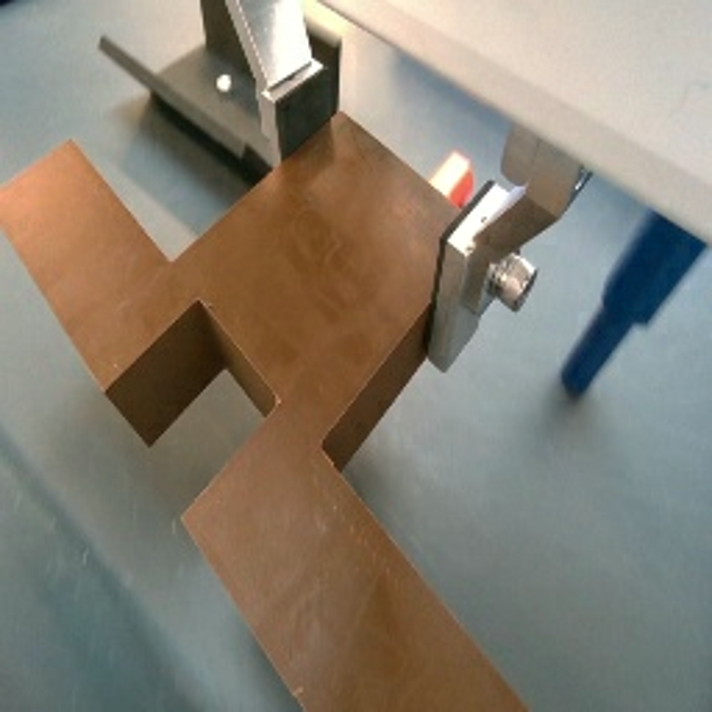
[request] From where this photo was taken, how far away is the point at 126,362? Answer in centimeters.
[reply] Roughly 11.8 centimeters from the viewpoint.
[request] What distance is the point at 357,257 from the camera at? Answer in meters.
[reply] Close to 0.133 meters.
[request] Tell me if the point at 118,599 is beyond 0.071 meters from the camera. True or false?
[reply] True.
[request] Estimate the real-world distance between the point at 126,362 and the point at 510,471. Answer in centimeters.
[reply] About 16.4 centimeters apart.
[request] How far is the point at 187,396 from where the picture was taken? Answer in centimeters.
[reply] It's about 14.4 centimeters away.
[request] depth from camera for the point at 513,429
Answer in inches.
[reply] About 8.3 inches.
